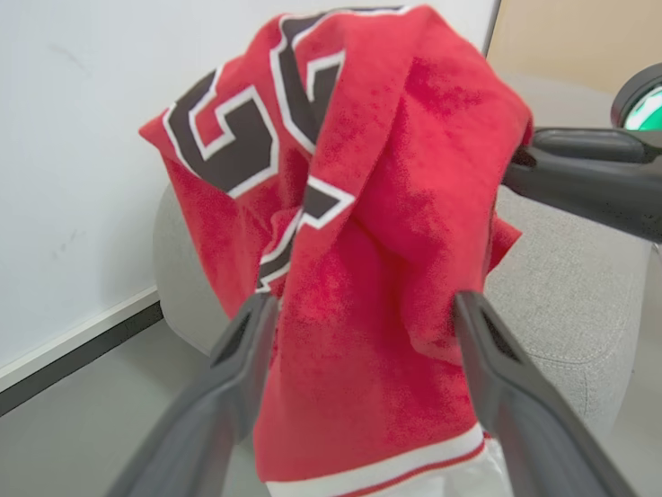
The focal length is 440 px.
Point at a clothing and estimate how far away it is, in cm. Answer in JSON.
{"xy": [339, 141], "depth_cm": 10.7}
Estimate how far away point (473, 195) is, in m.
0.111
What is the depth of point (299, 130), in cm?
12.7
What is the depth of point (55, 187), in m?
0.533
